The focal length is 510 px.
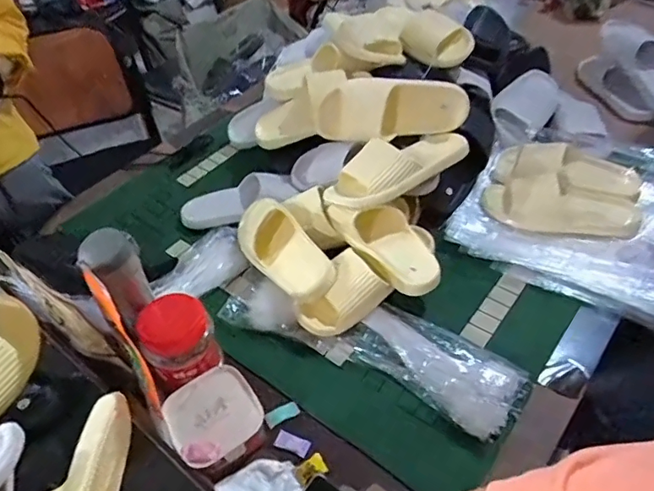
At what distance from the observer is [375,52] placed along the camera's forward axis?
0.93 metres

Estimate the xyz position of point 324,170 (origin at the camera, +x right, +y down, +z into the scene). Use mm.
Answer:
(-5, -134, 909)

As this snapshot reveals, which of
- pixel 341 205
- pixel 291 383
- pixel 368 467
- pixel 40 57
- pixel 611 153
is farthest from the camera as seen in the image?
pixel 40 57

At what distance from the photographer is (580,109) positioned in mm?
1001

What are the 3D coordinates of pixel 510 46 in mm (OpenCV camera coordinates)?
(380, -412, 1058)

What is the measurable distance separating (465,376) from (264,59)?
1278 mm

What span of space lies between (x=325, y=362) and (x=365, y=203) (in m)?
0.25

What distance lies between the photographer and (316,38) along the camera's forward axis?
112.0 cm

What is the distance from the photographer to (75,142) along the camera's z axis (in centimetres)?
231.2

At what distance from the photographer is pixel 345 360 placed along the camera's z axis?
744 millimetres

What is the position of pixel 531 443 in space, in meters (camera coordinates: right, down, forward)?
(0.264, 0.255, 0.658)

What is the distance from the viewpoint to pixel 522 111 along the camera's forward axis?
1.02 metres

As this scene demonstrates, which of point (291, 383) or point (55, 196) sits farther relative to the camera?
point (55, 196)

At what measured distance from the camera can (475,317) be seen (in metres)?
0.79

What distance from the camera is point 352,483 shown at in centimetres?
62.7

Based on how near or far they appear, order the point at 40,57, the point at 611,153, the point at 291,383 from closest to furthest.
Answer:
the point at 291,383, the point at 611,153, the point at 40,57

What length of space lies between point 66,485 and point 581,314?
28.37 inches

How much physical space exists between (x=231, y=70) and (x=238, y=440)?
1.21m

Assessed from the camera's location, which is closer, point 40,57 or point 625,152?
point 625,152

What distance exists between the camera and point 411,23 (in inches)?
36.98

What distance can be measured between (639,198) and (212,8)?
2.38 meters

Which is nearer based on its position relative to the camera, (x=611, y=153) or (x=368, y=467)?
(x=368, y=467)

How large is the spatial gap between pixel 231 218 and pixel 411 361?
42.7 centimetres
